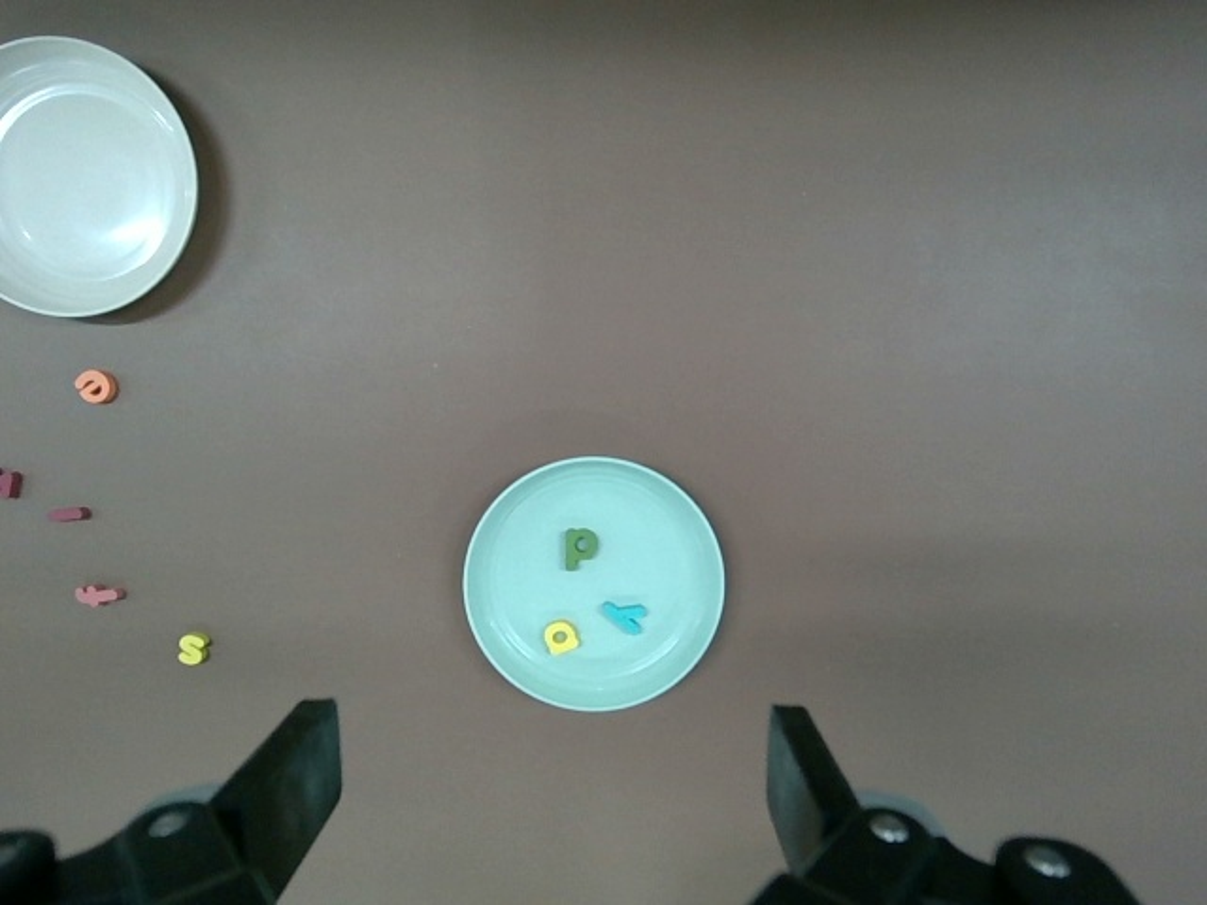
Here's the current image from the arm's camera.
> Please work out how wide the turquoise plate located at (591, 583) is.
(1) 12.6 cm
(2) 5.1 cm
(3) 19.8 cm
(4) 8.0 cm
(3) 19.8 cm
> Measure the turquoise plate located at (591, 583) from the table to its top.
1.9 cm
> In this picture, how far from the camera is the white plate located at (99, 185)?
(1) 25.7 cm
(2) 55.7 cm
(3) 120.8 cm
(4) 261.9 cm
(2) 55.7 cm
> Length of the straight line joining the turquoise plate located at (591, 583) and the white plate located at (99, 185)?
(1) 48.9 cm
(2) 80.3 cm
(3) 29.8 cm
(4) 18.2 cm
(1) 48.9 cm
